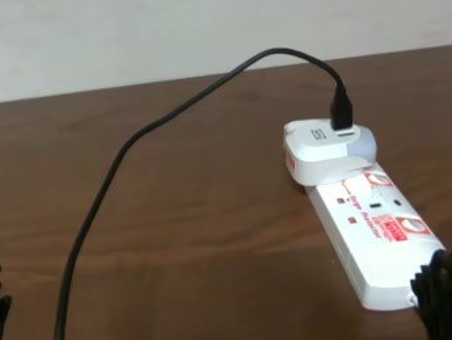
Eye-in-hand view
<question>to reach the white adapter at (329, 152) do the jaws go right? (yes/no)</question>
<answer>Yes</answer>
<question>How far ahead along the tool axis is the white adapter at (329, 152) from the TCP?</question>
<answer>24.0 centimetres</answer>
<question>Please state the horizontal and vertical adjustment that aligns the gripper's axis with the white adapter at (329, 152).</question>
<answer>Right by 10.4 centimetres, then down by 8.0 centimetres</answer>
